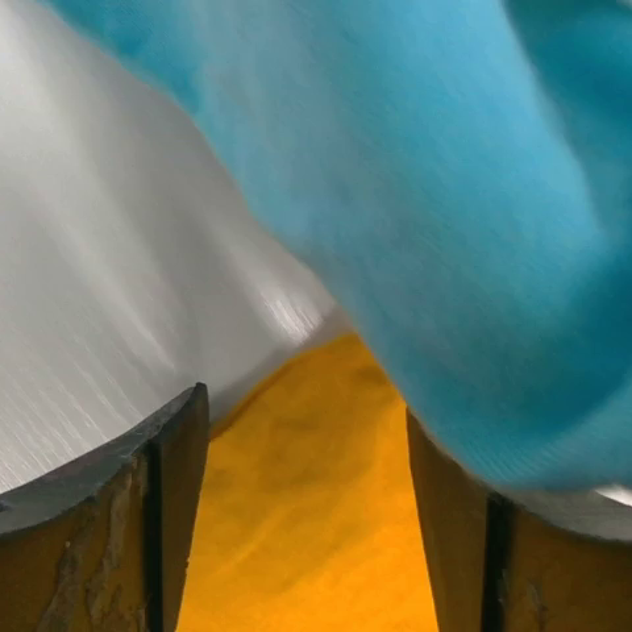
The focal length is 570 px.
The distance separating the orange cloth at pixel (x=307, y=562) from the fingertips is 5 centimeters.
